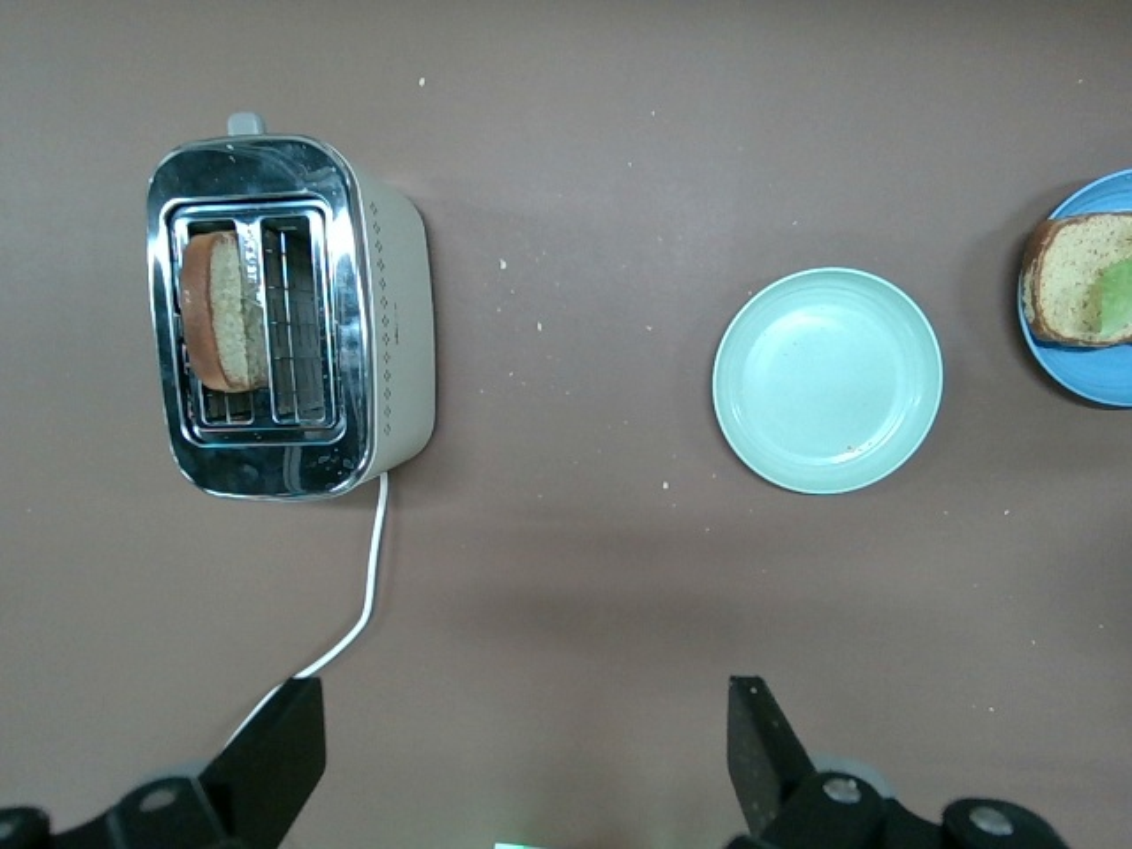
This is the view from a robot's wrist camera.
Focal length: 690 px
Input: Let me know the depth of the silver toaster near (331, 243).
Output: 452 millimeters
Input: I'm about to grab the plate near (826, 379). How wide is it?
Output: 196 millimeters
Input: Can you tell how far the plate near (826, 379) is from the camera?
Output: 610 millimeters
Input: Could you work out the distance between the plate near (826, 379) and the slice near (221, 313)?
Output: 484 millimeters
